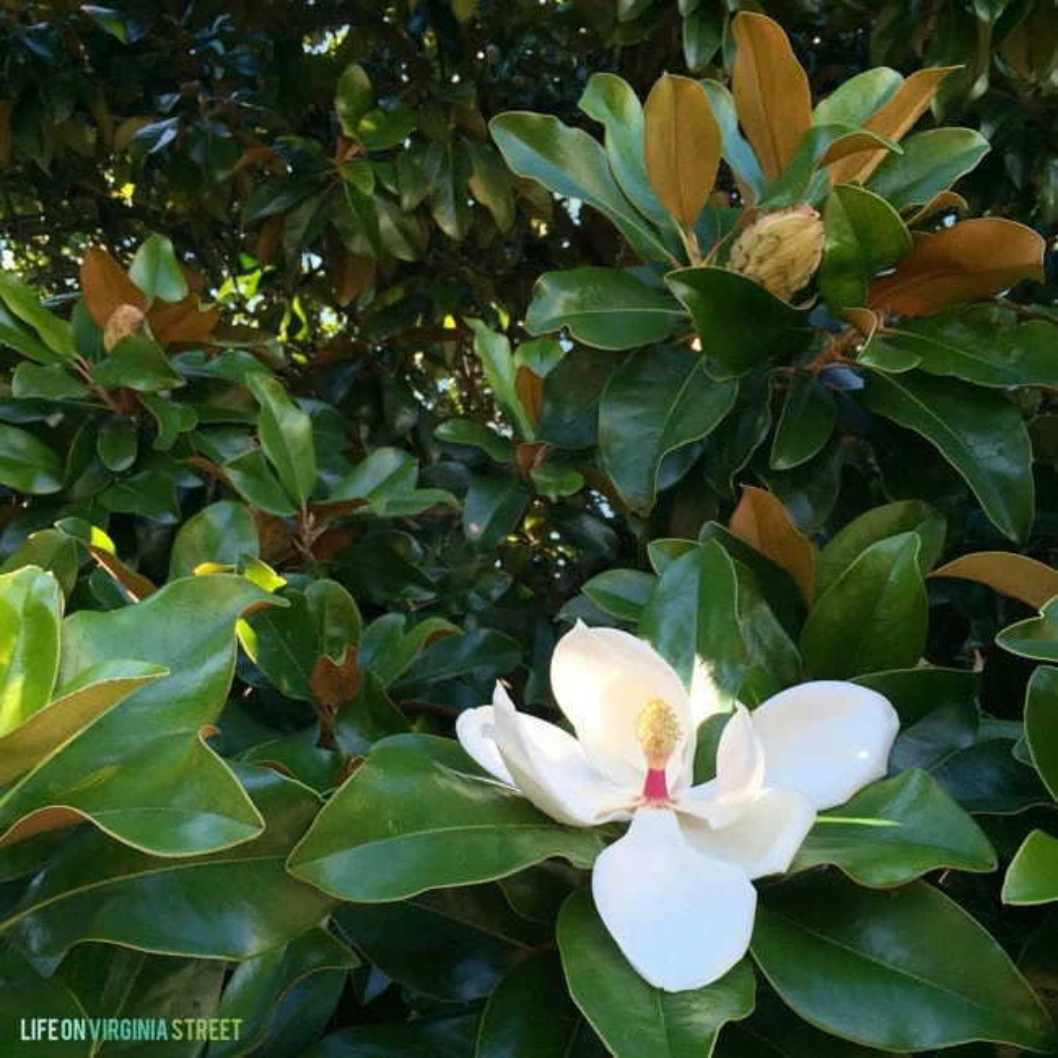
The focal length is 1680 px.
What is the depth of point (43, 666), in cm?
80.8
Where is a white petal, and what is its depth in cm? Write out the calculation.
Position in the image: (673, 904)
Endpoints: (622, 839), (723, 974)
Span in pixels = sqrt((723 - 622)**2 + (974 - 839)**2) = 169 px
Physical span ~ 7.7 cm
Depth = focal length * physical span / span in pixels = 1680 * 7.7 / 169 = 76.5 cm
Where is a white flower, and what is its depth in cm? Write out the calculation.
Position in the image: (655, 791)
Endpoints: (456, 730), (811, 824)
Span in pixels = sqrt((811 - 456)**2 + (824 - 730)**2) = 367 px
Physical span ~ 18.1 cm
Depth = focal length * physical span / span in pixels = 1680 * 18.1 / 367 = 82.9 cm
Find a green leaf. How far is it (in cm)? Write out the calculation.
Position in the image: (428, 827)
Endpoints: (305, 837), (601, 834)
Span in pixels = sqrt((601 - 305)**2 + (837 - 834)**2) = 296 px
Physical span ~ 13.7 cm
Depth = focal length * physical span / span in pixels = 1680 * 13.7 / 296 = 77.8 cm
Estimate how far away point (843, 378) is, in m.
1.216
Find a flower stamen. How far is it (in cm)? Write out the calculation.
Position in the image: (656, 747)
Endpoints: (655, 803), (658, 699)
Span in pixels = sqrt((658 - 655)**2 + (803 - 699)**2) = 104 px
Physical span ~ 5.2 cm
Depth = focal length * physical span / span in pixels = 1680 * 5.2 / 104 = 84.0 cm
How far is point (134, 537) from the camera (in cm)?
143.9
